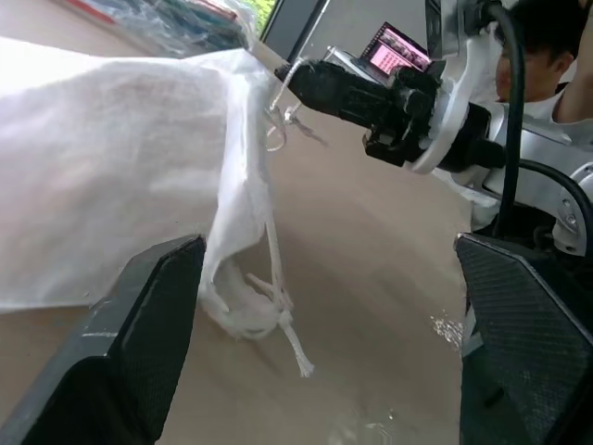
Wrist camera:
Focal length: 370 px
the spot at (439, 163) distance from viewpoint: 23.4 cm
the spot at (277, 376) z distance from camera: 19.1 cm
the spot at (373, 119) depth from viewpoint: 22.7 cm
the spot at (217, 48) compared to the spot at (110, 315), nearer: the spot at (110, 315)
the spot at (577, 399) z-depth: 6.1 cm
point-to-point distance the spot at (110, 315)–the spot at (439, 163): 21.8 cm
the spot at (137, 341) depth from viewpoint: 6.2 cm
